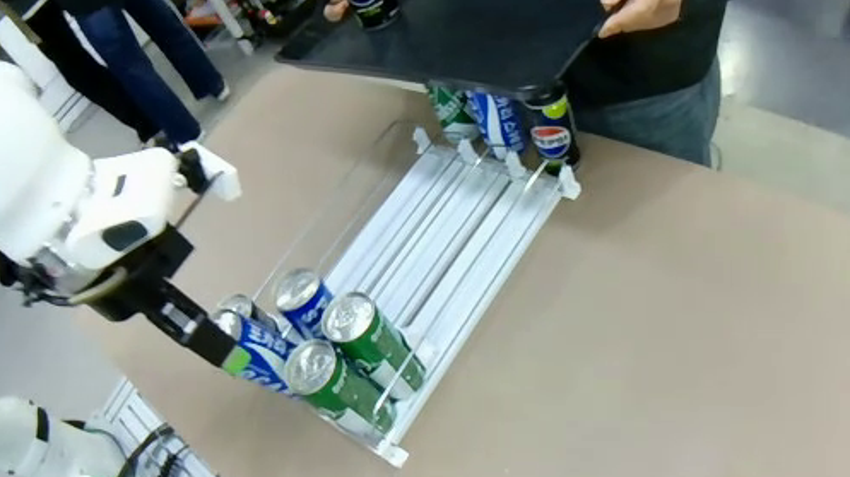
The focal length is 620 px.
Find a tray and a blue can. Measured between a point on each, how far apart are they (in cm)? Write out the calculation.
Tray: at (501, 11), depth ≈ 57.5 cm
Blue can: at (303, 298), depth ≈ 55.0 cm
Gap in the image plane ≈ 34.6 cm
Depth gap = 57.5 − 55.0 = 2.5 cm
Distance = √(gap in the image plane² + depth gap²) = √(34.6² + 2.5²) = 34.7 cm
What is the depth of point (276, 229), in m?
0.821
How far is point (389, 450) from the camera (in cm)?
60.7
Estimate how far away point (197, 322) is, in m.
0.415
